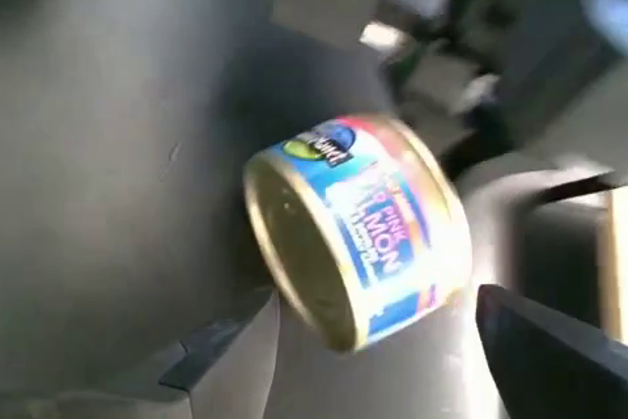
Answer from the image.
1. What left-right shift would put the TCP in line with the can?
Left: 0.7 centimeters.
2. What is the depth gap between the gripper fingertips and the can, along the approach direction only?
1.6 centimeters.
